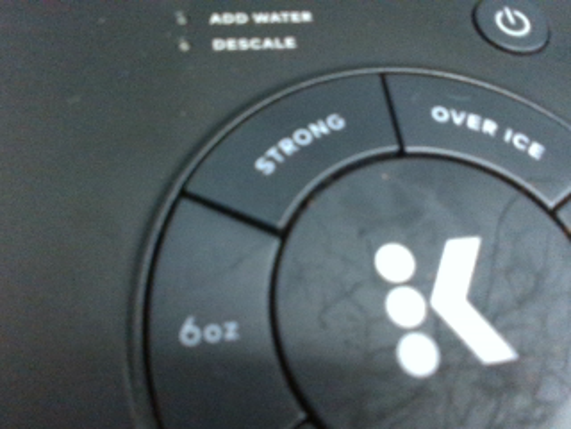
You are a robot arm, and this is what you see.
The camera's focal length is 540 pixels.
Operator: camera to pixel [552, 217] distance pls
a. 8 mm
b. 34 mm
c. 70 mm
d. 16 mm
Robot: c.
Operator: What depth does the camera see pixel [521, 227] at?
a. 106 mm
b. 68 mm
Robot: b.
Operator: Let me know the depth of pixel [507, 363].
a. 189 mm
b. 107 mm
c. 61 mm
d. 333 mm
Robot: c.
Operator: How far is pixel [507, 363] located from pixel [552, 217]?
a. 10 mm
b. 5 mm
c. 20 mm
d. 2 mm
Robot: c.
